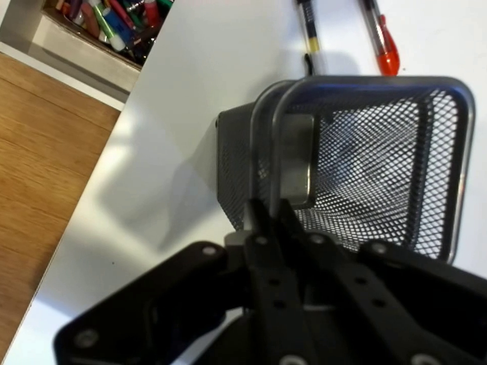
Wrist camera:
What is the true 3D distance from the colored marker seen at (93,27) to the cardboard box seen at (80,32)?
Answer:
around 2.3 centimeters
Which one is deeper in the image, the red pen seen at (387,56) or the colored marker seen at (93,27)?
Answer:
the colored marker
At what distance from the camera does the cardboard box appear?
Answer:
around 55.3 centimeters
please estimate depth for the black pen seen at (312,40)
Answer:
around 26.9 centimeters
